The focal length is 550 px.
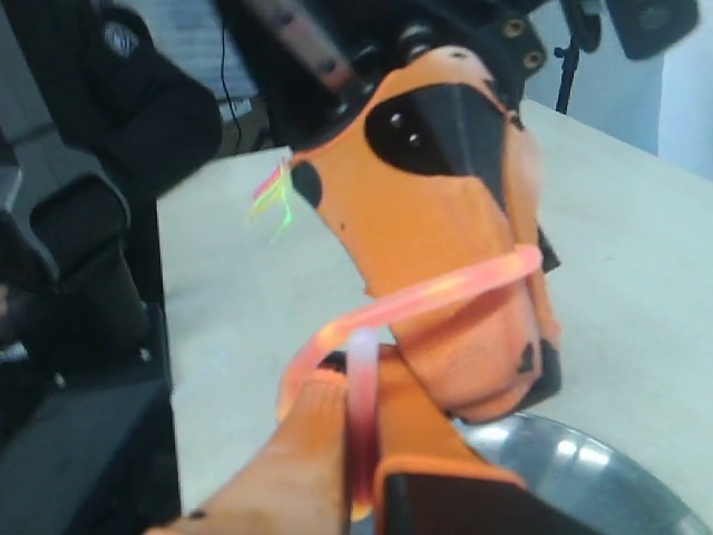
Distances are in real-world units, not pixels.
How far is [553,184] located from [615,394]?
395 millimetres

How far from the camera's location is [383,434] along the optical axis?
0.084 m

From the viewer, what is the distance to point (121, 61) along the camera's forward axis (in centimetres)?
85.0

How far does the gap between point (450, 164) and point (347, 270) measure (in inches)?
19.08

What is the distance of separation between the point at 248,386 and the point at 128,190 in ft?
1.535

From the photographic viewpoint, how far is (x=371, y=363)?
3.96 inches

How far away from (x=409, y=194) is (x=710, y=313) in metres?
0.481

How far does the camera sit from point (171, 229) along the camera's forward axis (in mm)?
767

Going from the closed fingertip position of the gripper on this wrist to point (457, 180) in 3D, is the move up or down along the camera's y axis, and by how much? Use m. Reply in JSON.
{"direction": "up", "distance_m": 0.050}

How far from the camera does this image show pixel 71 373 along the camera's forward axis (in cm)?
48.0

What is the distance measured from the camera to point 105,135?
853 mm

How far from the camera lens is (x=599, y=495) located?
36.5 cm

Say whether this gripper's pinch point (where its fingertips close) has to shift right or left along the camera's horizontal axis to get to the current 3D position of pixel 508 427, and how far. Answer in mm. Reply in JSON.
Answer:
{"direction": "right", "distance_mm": 114}

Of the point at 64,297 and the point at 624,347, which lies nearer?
the point at 64,297

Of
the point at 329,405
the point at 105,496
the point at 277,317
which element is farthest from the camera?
the point at 277,317

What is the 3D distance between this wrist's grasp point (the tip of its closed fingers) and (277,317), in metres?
0.462

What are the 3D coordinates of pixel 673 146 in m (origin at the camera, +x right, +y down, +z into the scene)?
(0.507, -0.155, 0.883)

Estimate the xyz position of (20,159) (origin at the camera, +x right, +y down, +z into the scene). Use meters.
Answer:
(-0.233, -0.058, 0.386)

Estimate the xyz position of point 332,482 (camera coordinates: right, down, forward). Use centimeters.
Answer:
(-0.3, 3.0, 7.0)

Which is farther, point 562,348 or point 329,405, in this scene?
point 562,348

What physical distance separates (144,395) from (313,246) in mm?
282

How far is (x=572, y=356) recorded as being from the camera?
1.589ft

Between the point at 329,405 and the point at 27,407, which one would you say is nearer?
the point at 329,405

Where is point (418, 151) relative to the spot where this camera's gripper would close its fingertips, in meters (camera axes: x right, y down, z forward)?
(0.019, -0.059, 0.039)

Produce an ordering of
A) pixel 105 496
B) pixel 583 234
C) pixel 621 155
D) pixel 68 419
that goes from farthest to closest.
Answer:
pixel 621 155 > pixel 583 234 > pixel 68 419 > pixel 105 496

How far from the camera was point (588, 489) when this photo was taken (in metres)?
0.370

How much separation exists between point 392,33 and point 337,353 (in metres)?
0.107
